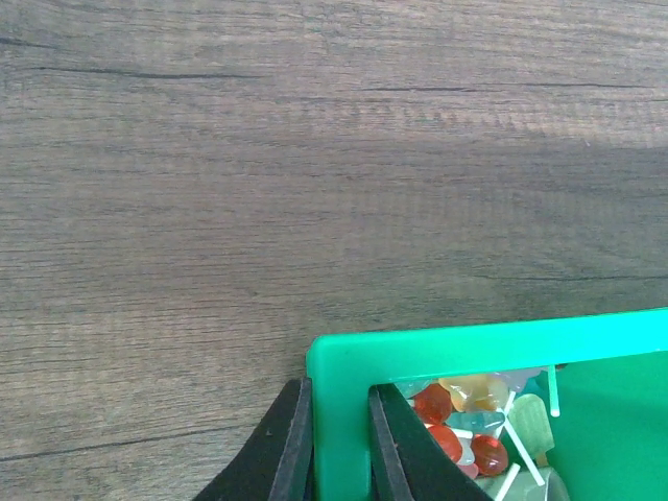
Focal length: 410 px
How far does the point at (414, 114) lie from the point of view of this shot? 0.181 m
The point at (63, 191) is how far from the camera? 0.143 m
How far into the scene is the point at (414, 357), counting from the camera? 0.088 m
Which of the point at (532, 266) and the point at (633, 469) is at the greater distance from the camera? The point at (532, 266)
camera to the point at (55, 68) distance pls 0.148 m
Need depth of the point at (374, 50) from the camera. 0.180 m
